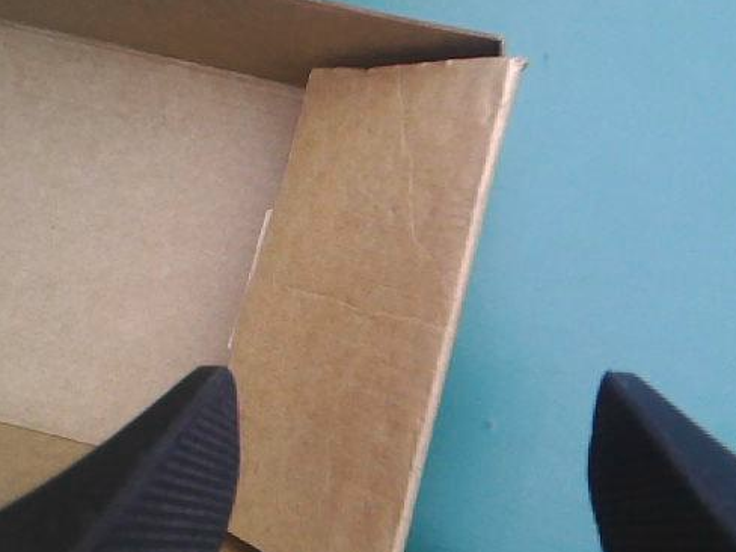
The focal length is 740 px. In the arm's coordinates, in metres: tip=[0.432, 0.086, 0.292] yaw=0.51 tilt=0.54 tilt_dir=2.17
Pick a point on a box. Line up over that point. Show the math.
Box: at (189, 169)
Going straight down, the gripper lands at: (425, 394)
Offset right in the image ≈ -0.112 m
Offset up in the image ≈ 0.093 m
Image right, in the arm's axes = (cos(yaw), sin(yaw)) = (cos(0.51), sin(0.51)) = (0.873, 0.488)
Image up, in the arm's axes = (-sin(yaw), cos(yaw)) = (-0.488, 0.873)
Move = offset right × image right + offset up × image up = -0.112 × (0.873, 0.488) + 0.093 × (-0.488, 0.873) = (-0.143, 0.027) m
New position = tip + move = (0.432, 0.086) + (-0.143, 0.027) = (0.289, 0.113) m
Length of the move = √((-0.143)² + 0.027²) = 0.146 m
Lined up to begin with (within 0.02 m)? 0.146 ≥ 0.02, so no
